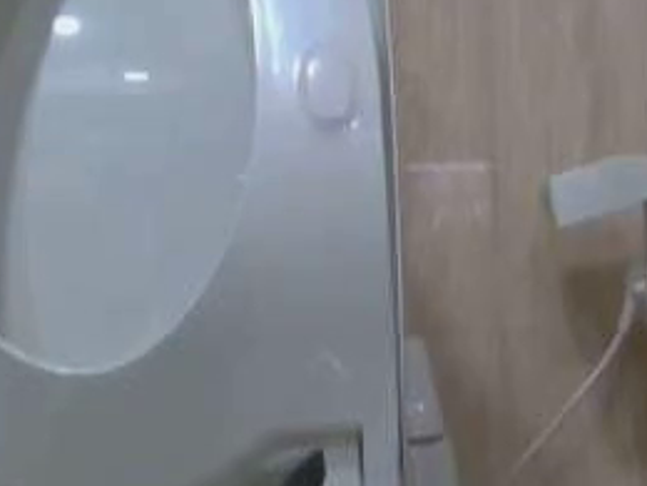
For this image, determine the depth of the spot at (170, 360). Around 49.5 centimetres
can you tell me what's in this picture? it's a blurry close-up of what looks like a raised white toilet seat, with a brown wood-look surface and a pale sprayer-like fixture with a hose on the right.
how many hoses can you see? just one
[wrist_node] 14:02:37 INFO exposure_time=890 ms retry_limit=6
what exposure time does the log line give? the exposure time is 890 ms.
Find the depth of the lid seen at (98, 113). Around 60.5 centimetres
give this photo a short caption bathroom close-up with glossy white toilet seat
